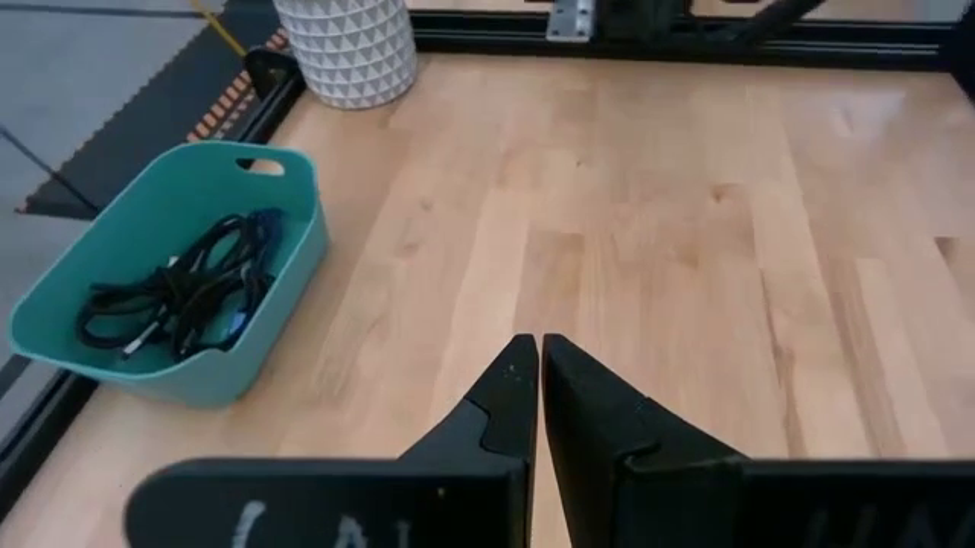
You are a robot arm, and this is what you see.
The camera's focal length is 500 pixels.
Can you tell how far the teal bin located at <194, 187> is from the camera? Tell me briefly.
The teal bin located at <194, 187> has a depth from the camera of 41.8cm.
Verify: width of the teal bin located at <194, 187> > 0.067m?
Yes
